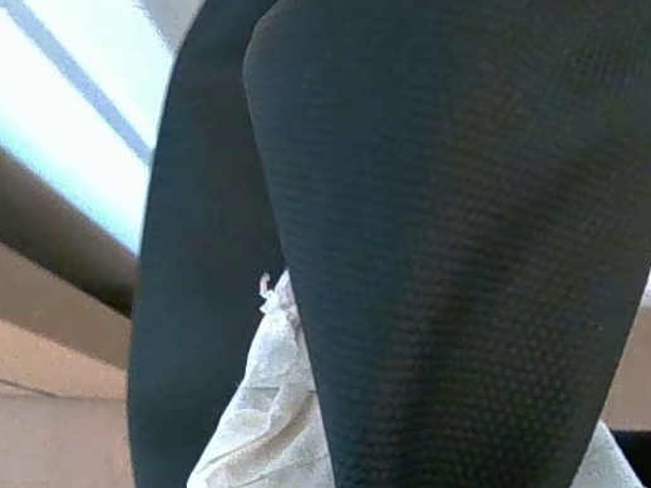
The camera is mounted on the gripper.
**Which is the closer of the two, point (109, 444) or point (121, 50)?**
point (121, 50)

**Which is the closer of the two, point (98, 88) or point (78, 398)?**
point (98, 88)

**Which is the closer of the two, point (67, 167) or point (63, 467)?**
point (67, 167)

